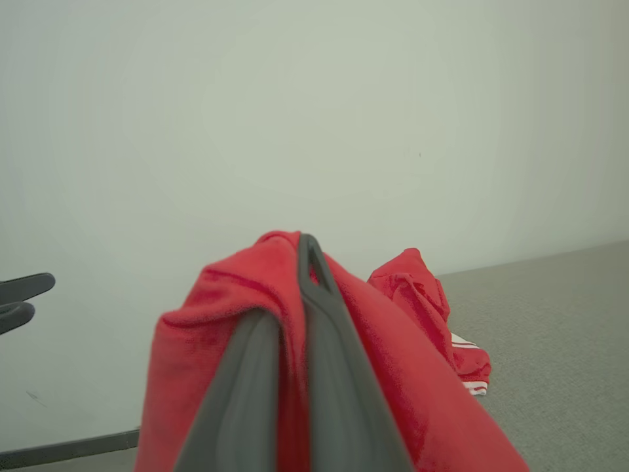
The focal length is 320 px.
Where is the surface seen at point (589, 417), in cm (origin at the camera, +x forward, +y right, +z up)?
(31.0, 25.1, -16.6)

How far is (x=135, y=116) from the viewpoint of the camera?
20.05 inches

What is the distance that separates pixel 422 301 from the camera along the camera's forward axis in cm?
40.1

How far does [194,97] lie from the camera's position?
528 millimetres

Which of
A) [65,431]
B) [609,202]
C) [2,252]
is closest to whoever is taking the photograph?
[2,252]

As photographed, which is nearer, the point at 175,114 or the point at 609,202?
the point at 175,114

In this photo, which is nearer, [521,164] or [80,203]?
[80,203]

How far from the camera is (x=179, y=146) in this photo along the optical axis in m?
0.544

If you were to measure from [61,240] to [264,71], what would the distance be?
0.468m

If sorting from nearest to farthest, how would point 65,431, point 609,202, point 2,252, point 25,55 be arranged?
point 25,55, point 2,252, point 65,431, point 609,202

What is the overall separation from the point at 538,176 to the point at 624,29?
36.7 centimetres

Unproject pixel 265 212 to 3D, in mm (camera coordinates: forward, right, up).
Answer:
(623, -96, 46)

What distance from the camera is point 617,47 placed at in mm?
743

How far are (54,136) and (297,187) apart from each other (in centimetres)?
42.6

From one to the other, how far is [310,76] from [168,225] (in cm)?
37.3

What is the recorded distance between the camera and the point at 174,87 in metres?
0.514

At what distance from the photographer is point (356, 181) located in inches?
25.96

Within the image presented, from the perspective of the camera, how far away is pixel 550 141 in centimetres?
76.5

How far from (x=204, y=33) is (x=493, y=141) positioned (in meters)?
0.608

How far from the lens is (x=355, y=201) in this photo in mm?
673

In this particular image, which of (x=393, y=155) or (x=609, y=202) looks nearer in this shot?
(x=393, y=155)

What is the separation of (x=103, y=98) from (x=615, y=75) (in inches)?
42.09

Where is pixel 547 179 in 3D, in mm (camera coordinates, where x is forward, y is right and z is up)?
(795, 534, 131)
